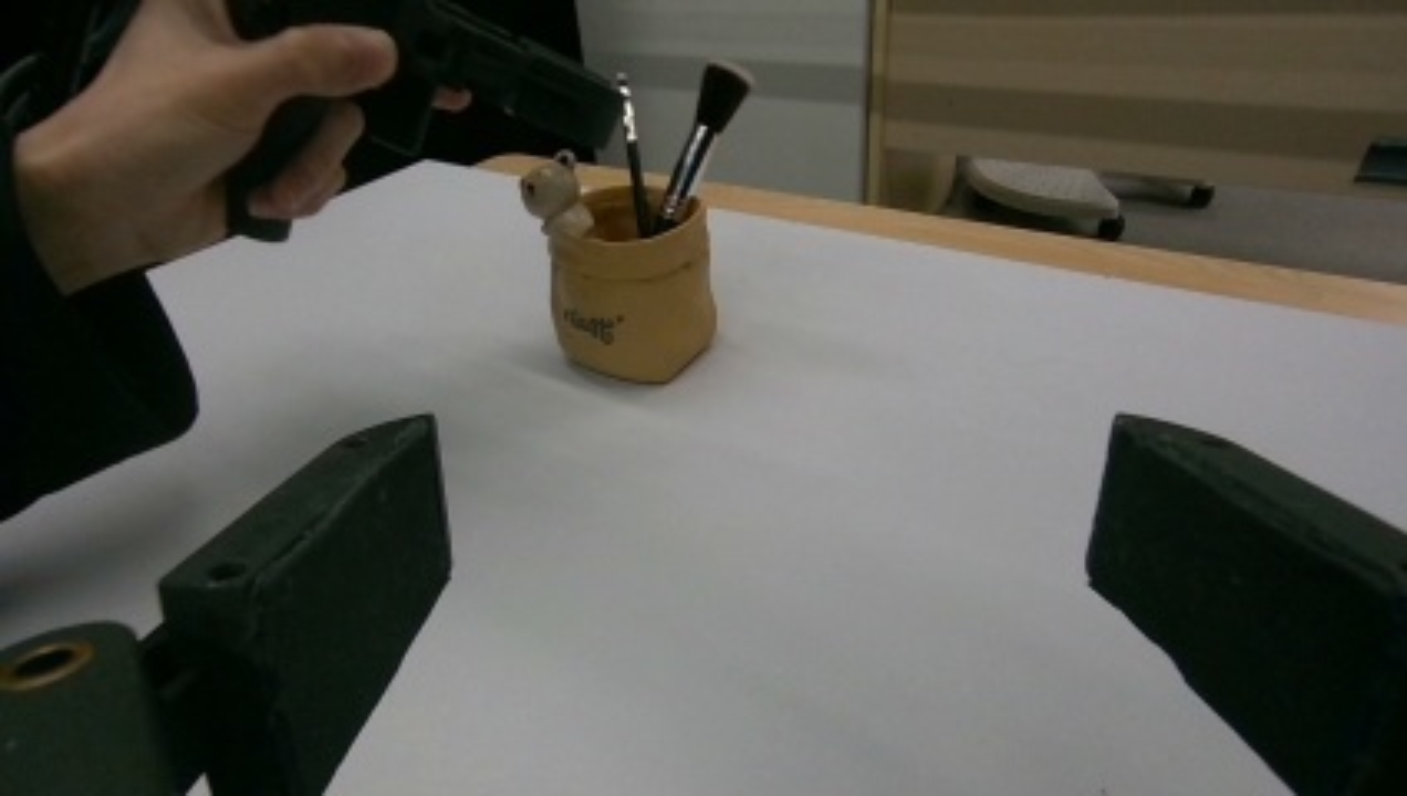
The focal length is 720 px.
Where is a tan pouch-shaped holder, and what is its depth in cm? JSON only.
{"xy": [632, 293], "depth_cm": 32.9}
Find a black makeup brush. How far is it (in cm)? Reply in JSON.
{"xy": [725, 91], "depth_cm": 32.2}
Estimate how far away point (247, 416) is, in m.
0.365
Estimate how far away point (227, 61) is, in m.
0.227
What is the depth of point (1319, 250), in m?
1.652
